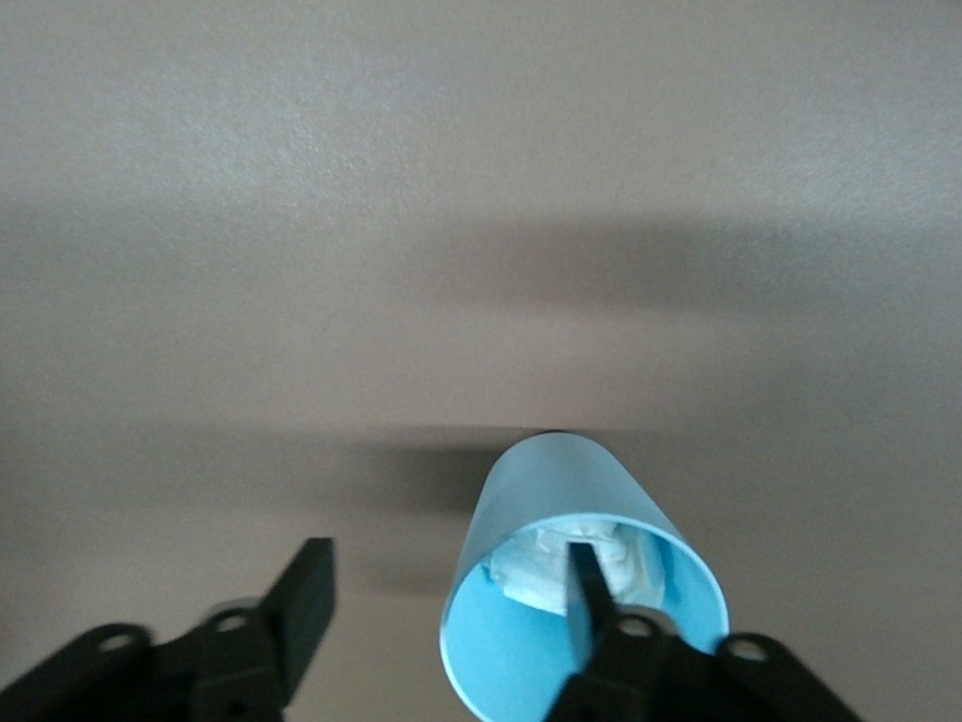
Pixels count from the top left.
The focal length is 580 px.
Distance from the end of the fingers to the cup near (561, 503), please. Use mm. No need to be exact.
41 mm
